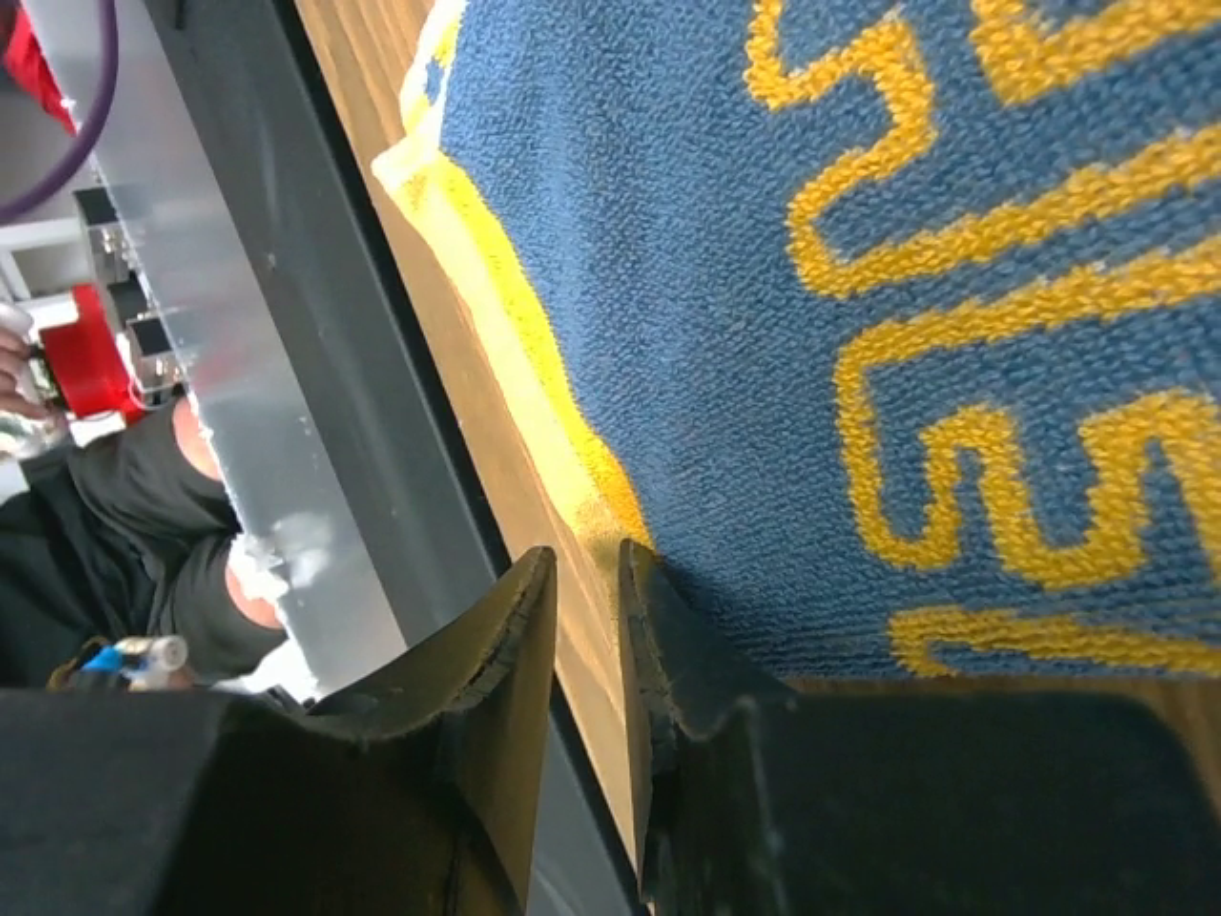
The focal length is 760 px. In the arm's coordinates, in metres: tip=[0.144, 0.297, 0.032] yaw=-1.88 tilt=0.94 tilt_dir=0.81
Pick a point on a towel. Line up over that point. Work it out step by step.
Towel: pixel (836, 285)
Spot straight below the gripper: (611, 549)
Offset right in the picture ≈ 0.048 m
Offset up in the picture ≈ 0.065 m
Picture right, in the arm's axes = (cos(yaw), sin(yaw)) = (cos(-1.88), sin(-1.88)) = (-0.304, -0.953)
Picture up, in the arm's axes = (-sin(yaw), cos(yaw)) = (0.953, -0.304)
Move = offset right × picture right + offset up × picture up = 0.048 × (-0.304, -0.953) + 0.065 × (0.953, -0.304) = (0.047, -0.066) m
New position = tip + move = (0.144, 0.297) + (0.047, -0.066) = (0.191, 0.231) m
Length of the move = √(0.047² + (-0.066)²) = 0.081 m
Lined up before the move (within 0.02 m)? 0.081 ≥ 0.02, so no
